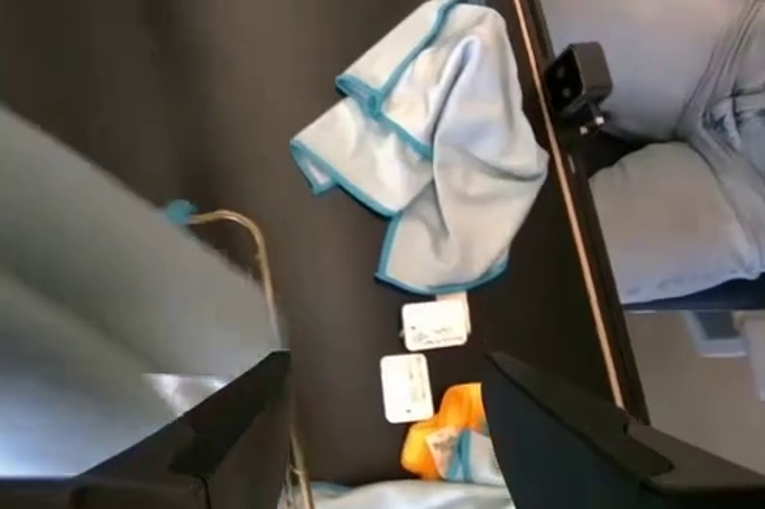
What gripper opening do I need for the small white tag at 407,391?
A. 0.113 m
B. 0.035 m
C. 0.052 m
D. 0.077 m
B.
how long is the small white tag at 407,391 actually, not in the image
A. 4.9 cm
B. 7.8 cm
A.
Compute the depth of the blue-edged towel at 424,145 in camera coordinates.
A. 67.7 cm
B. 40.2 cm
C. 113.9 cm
B.
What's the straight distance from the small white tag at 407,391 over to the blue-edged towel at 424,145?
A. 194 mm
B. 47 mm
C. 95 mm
A.
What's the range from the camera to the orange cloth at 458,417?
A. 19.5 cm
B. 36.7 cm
B.
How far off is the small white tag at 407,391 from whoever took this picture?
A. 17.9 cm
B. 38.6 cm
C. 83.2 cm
B.
